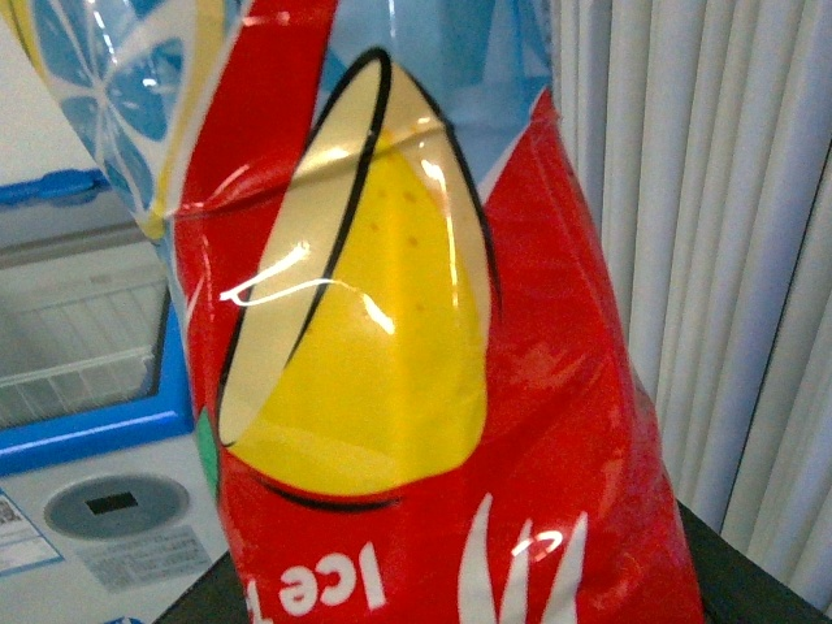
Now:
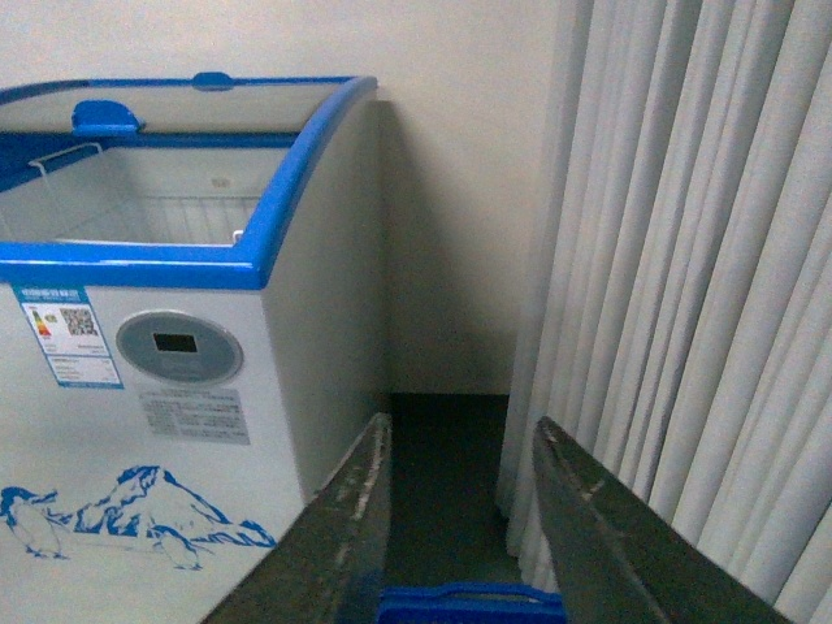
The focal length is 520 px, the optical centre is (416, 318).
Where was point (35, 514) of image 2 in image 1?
out of view
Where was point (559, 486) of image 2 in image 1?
on the gripper
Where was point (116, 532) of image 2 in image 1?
out of view
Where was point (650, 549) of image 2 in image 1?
on the gripper
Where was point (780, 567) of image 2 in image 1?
hidden
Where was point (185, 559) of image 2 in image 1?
out of view
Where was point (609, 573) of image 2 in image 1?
on the gripper
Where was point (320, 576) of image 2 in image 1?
on the gripper
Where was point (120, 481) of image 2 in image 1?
out of view
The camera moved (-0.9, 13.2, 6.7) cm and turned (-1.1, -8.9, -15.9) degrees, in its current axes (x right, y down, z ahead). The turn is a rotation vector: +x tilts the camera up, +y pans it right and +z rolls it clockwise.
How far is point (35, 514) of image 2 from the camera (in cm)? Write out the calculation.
In image 1: out of view, so can't triangulate
Depth ~ 61.6 cm
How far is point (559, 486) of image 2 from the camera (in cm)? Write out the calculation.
In image 1: it moves with the camera, so can't triangulate
Depth ~ 8.3 cm
